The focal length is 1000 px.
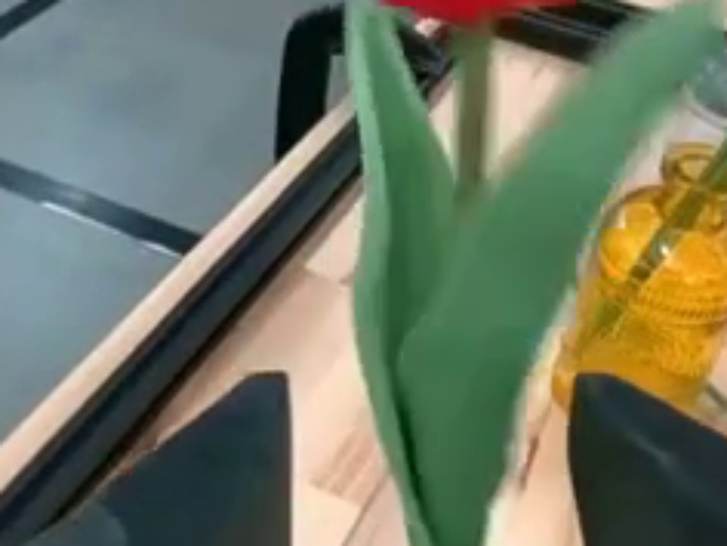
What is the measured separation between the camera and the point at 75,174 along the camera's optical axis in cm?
195.0

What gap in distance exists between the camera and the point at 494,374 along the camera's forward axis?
4.76 inches

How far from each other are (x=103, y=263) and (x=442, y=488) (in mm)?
1695

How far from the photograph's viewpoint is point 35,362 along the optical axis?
1.562m

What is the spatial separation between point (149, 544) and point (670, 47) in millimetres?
73

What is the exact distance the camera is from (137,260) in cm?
177.4

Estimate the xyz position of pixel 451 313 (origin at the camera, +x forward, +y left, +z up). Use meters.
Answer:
(0.121, -0.010, -0.005)

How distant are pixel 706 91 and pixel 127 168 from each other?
1.568 m

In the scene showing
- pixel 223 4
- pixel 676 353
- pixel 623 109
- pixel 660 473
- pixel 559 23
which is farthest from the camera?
pixel 223 4

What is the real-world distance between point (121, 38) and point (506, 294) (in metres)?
2.410

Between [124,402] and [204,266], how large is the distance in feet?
0.298

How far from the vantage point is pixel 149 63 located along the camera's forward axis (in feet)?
7.553

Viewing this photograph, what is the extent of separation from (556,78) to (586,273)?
0.952 feet

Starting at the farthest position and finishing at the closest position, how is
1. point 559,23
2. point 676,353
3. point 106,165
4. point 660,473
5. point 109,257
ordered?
point 106,165
point 109,257
point 559,23
point 676,353
point 660,473

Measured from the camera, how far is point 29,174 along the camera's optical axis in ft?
6.341

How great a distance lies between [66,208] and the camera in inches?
73.26

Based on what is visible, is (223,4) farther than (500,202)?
Yes

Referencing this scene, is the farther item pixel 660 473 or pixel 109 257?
pixel 109 257

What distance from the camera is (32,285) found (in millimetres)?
1697

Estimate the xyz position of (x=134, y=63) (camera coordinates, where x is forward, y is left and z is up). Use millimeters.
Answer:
(2296, 535, 487)

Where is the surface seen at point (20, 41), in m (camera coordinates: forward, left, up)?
(2.316, 0.811, 0.545)

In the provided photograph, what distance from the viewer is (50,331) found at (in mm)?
1619

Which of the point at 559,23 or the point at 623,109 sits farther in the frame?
the point at 559,23
